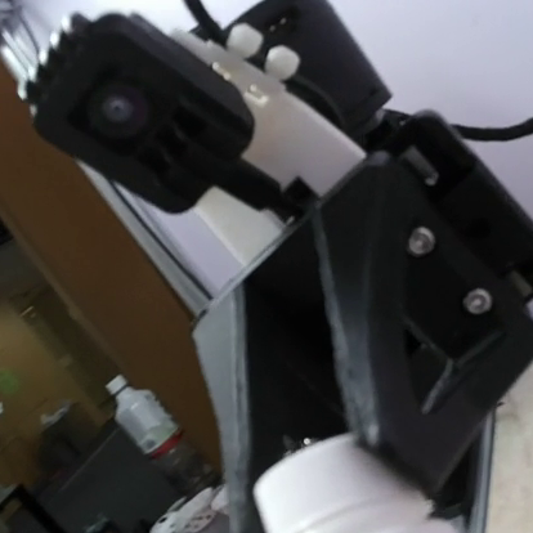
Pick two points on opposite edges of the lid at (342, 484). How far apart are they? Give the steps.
Actual size ~ 2.3 cm
Endpoints: (263, 521), (386, 465)
Apparent size = sqrt((386 - 263)**2 + (521 - 465)**2) = 135 px
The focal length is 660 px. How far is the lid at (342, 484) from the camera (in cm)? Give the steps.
Distance from the camera = focal length * actual size / apparent size = 660 * 2.3 / 135 = 11.2 cm
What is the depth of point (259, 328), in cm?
16.6
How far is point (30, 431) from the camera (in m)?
4.41
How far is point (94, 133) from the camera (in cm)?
15.2
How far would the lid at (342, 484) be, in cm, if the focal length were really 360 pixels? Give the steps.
Distance from the camera = focal length * actual size / apparent size = 360 * 2.3 / 135 = 6.1 cm
